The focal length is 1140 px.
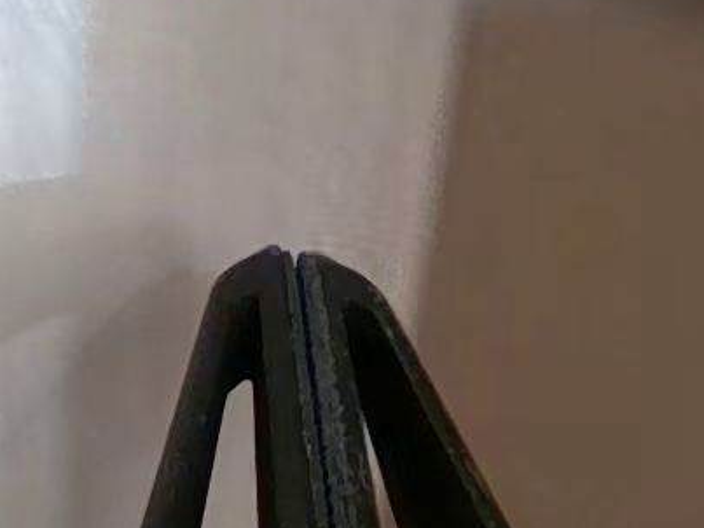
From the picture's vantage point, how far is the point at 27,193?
0.422 ft

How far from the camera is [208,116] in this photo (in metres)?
0.141

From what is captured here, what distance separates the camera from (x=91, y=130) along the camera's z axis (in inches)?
5.18

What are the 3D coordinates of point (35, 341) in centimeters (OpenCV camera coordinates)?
(-3.9, 0.9, 13.4)

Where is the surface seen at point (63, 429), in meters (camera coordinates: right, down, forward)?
(-0.037, 0.021, 0.140)

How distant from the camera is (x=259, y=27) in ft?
0.468

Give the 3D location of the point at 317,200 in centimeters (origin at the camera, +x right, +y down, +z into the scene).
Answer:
(-0.6, -0.9, 15.6)

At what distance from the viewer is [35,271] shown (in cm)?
13.2

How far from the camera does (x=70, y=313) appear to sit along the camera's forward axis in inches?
5.36

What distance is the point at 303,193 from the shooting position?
15.5cm

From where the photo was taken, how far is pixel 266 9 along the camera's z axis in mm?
143

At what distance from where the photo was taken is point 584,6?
171mm
